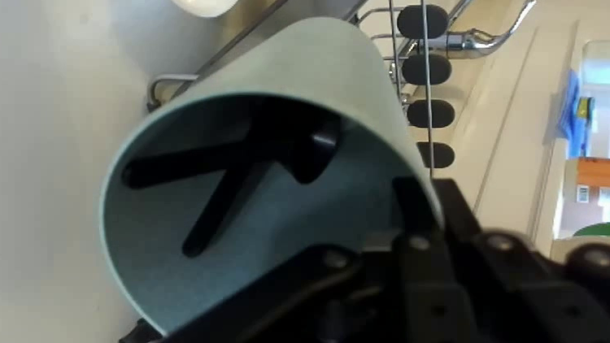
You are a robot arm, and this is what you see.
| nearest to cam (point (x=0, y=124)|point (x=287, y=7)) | point (x=0, y=124) |
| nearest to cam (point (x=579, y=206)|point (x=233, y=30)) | point (x=233, y=30) |
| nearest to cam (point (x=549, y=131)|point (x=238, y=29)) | point (x=238, y=29) |
